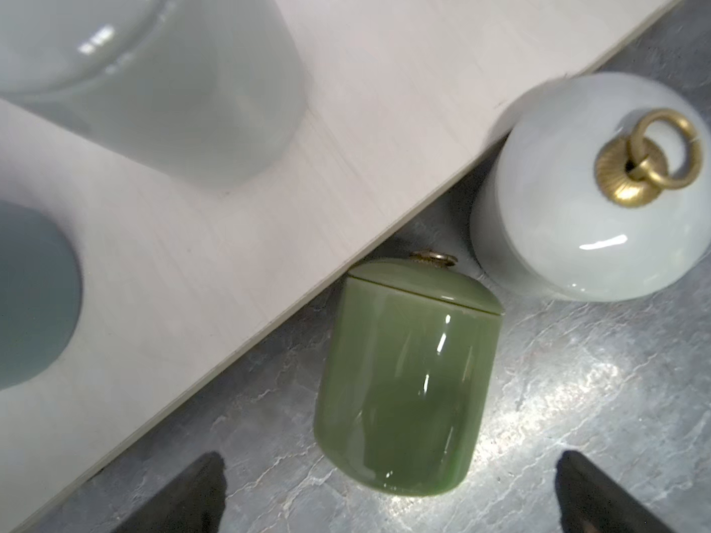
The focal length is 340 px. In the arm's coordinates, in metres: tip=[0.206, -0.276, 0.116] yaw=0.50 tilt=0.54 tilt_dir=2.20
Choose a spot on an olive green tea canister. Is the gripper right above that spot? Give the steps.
Olive green tea canister: pixel (403, 391)
Where the gripper would land: (387, 440)
Offset right in the picture ≈ 0.005 m
Offset up in the picture ≈ 0.015 m
Picture right, in the arm's axes = (cos(yaw), sin(yaw)) = (cos(0.50), sin(0.50)) = (0.878, 0.479)
Picture up, in the arm's axes = (-sin(yaw), cos(yaw)) = (-0.479, 0.878)
Move = offset right × picture right + offset up × picture up = 0.005 × (0.878, 0.479) + 0.015 × (-0.479, 0.878) = (-0.003, 0.016) m
Target = tip + move = (0.206, -0.276) + (-0.003, 0.016) = (0.203, -0.260) m
Length of the move = √((-0.003)² + 0.016²) = 0.016 m
Lined up (within 0.02 m)? 0.016 < 0.02, so yes
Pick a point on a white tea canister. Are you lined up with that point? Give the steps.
White tea canister: pixel (597, 207)
Where the gripper would land: (387, 440)
Offset right in the picture ≈ 0.068 m
Offset up in the picture ≈ 0.073 m
Picture right, in the arm's axes = (cos(yaw), sin(yaw)) = (cos(0.50), sin(0.50)) = (0.878, 0.479)
Picture up, in the arm's axes = (-sin(yaw), cos(yaw)) = (-0.479, 0.878)
Move = offset right × picture right + offset up × picture up = 0.068 × (0.878, 0.479) + 0.073 × (-0.479, 0.878) = (0.025, 0.097) m
Target = tip + move = (0.206, -0.276) + (0.025, 0.097) = (0.231, -0.179) m
Length of the move = √(0.025² + 0.097²) = 0.100 m
Lined up (within 0.02 m)? 0.100 ≥ 0.02, so no
